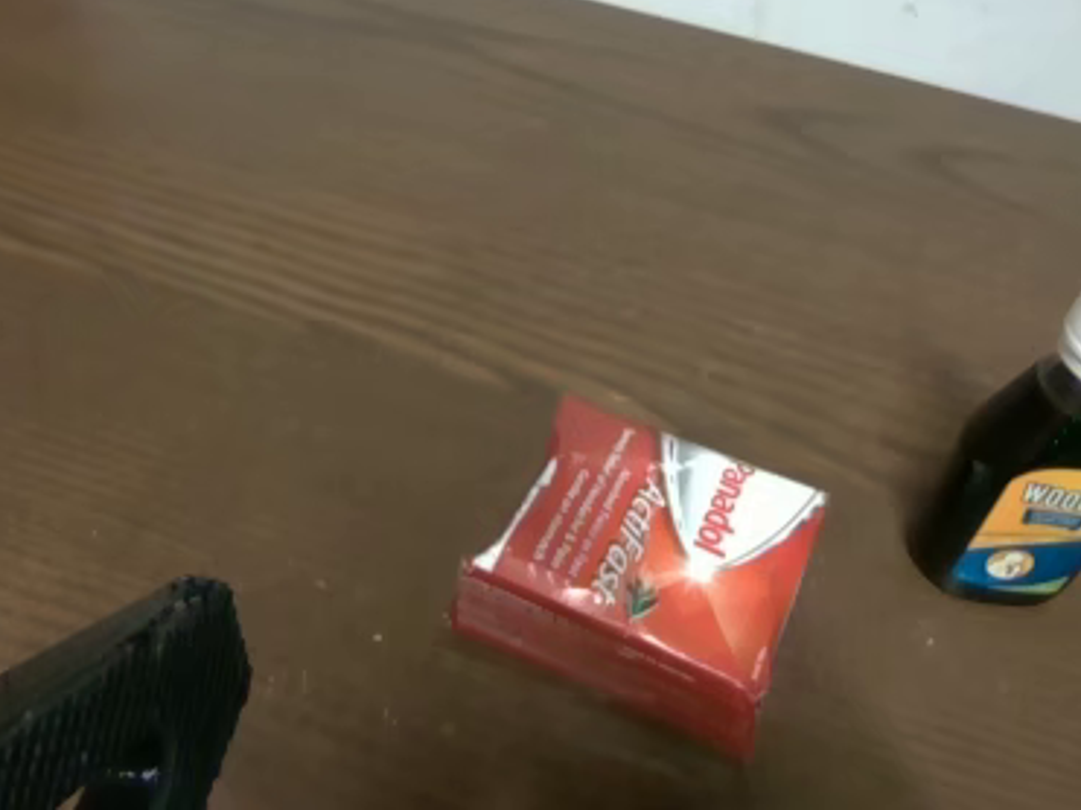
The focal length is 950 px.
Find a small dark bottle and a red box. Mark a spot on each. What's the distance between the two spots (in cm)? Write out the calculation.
Small dark bottle: pixel (1032, 499), depth ≈ 26.6 cm
Red box: pixel (633, 587), depth ≈ 24.2 cm
Difference in the image plane ≈ 11.3 cm
Depth difference = 26.6 − 24.2 = 2.4 cm
Total distance = √(difference in the image plane² + depth difference²) = √(11.3² + 2.4²) = 11.6 cm
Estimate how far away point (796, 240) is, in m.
0.438
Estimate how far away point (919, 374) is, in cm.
37.9
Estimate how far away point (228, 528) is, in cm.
27.6
